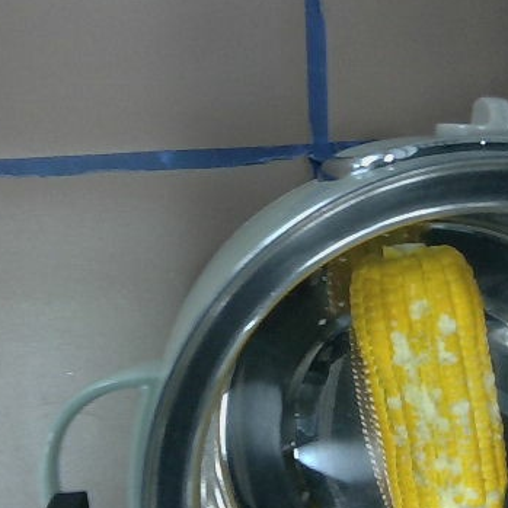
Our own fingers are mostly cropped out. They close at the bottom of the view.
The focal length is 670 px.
- the corn left/right of gripper: Right
- distance from camera to the corn: 27.1 centimeters
